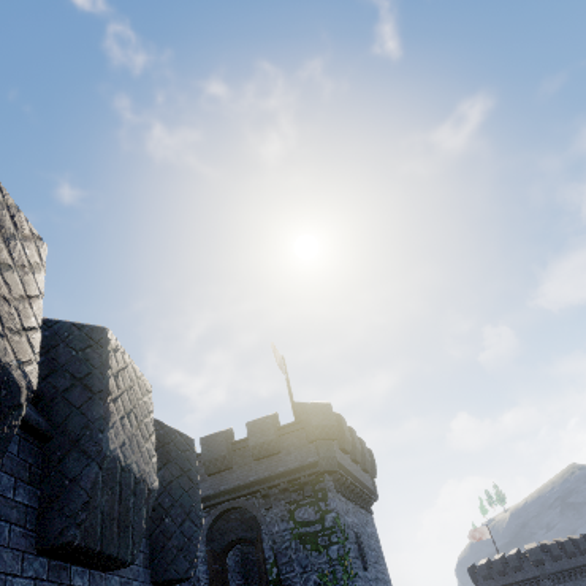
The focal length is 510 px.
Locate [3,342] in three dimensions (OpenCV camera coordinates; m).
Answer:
(-1.58, 0.28, 2.78)

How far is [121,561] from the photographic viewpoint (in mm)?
4499

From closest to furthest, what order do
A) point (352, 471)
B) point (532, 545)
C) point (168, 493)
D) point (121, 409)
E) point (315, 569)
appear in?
point (121, 409) < point (168, 493) < point (315, 569) < point (352, 471) < point (532, 545)

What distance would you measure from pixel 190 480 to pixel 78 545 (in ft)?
10.7

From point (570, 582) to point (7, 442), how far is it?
234 feet

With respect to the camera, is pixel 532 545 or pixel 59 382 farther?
pixel 532 545

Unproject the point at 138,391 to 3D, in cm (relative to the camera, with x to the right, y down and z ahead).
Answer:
(-157, 101, 515)

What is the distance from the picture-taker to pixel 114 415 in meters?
4.30

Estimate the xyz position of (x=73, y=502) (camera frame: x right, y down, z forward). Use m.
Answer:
(-1.63, 1.56, 3.78)

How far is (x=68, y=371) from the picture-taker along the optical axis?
4396 mm

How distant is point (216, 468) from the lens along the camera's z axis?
79.9ft

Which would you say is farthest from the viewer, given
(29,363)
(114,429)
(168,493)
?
(168,493)

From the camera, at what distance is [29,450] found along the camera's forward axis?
383cm

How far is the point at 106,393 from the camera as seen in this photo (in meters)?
4.28

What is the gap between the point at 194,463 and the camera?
7.10 m

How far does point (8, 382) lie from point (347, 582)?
2183cm

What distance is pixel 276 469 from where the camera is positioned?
23.7 m

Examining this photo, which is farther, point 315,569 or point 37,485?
point 315,569

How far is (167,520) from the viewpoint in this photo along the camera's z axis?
21.0 ft

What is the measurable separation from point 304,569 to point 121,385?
20.4m

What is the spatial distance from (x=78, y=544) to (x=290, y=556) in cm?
2083

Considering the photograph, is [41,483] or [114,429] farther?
[114,429]

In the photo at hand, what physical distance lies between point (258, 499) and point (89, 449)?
70.6 feet
